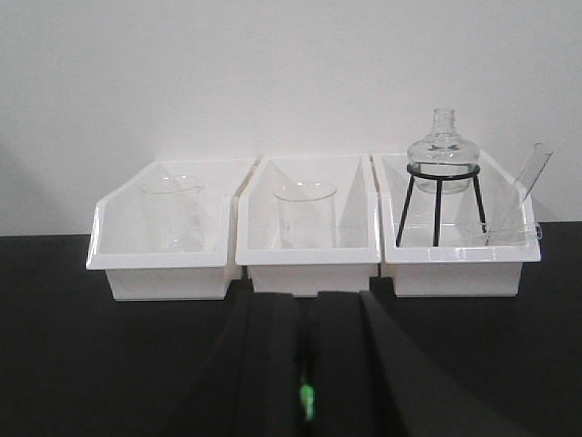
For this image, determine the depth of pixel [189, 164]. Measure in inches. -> 28.9
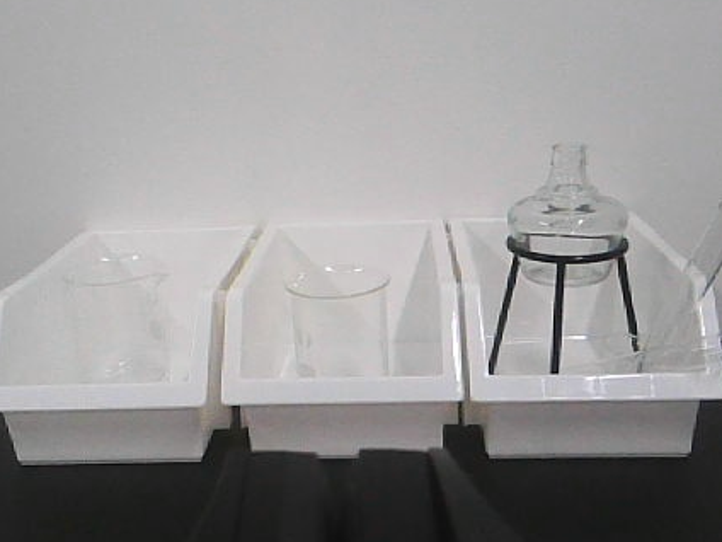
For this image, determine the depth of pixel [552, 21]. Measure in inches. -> 26.5
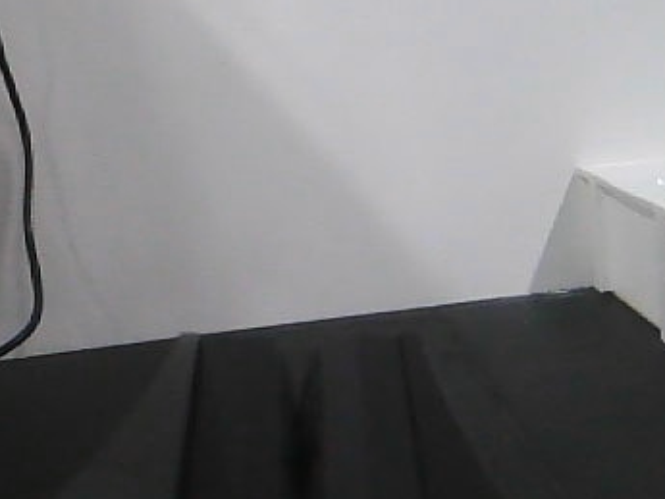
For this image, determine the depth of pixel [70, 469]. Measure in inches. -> 25.2
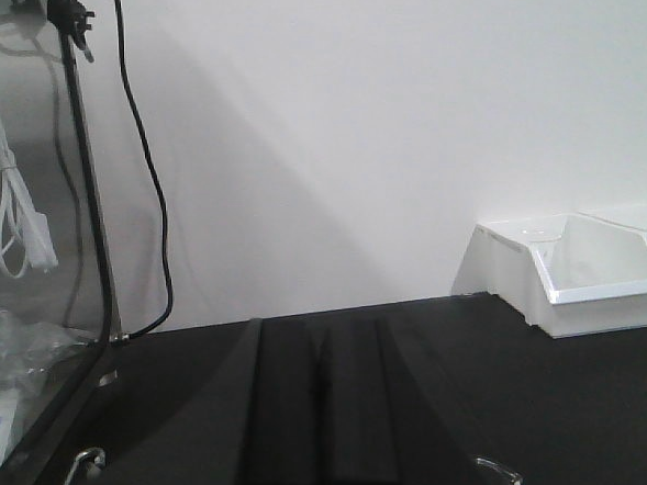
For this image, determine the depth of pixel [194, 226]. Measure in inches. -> 32.3
